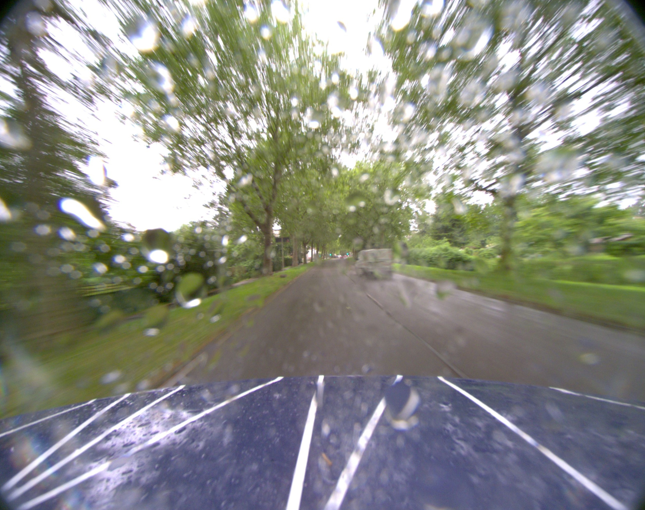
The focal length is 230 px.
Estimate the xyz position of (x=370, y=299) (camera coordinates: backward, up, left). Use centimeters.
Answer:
(-822, -158, -171)

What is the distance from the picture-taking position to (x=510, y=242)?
11637mm

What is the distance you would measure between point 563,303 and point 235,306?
352 inches

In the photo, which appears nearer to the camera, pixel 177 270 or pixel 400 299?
pixel 400 299

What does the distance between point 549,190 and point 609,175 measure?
382 cm

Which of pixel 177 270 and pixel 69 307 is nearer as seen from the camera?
pixel 69 307

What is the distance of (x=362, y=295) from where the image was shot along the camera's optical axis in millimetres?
8995

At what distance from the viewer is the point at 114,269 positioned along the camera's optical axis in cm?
1091

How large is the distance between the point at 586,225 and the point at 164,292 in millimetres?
32757

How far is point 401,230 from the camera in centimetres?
3936

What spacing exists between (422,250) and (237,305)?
102ft

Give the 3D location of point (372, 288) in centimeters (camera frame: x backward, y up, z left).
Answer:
(-1063, -154, -230)

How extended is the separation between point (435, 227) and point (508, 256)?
52.7 m

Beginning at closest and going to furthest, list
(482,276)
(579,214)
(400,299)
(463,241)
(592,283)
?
(400,299) → (482,276) → (592,283) → (579,214) → (463,241)

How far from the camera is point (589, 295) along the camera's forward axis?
6.45 m

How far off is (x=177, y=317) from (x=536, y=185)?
21068mm

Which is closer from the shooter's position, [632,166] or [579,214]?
[632,166]

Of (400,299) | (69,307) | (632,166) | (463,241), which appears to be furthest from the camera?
(463,241)

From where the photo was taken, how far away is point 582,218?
1933 cm

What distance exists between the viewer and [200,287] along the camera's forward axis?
58.7ft

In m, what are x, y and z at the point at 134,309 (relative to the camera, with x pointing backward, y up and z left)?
(-13.20, -3.11, 10.80)

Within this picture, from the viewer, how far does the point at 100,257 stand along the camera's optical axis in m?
10.7

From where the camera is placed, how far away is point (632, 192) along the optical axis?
12.9 metres
